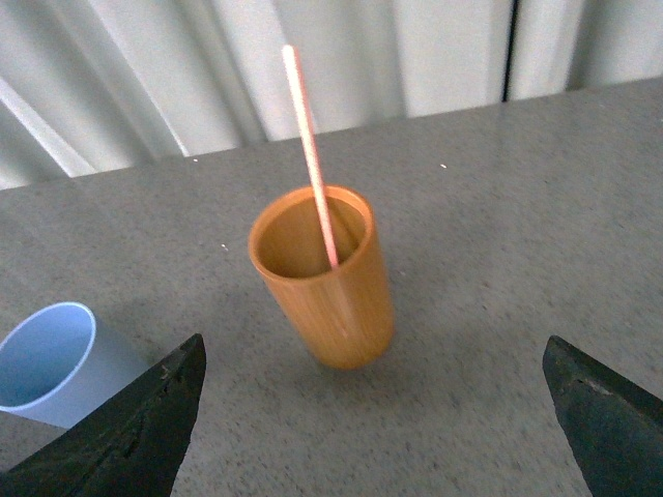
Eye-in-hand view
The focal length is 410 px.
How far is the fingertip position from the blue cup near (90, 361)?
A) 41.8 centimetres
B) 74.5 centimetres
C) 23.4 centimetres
C)
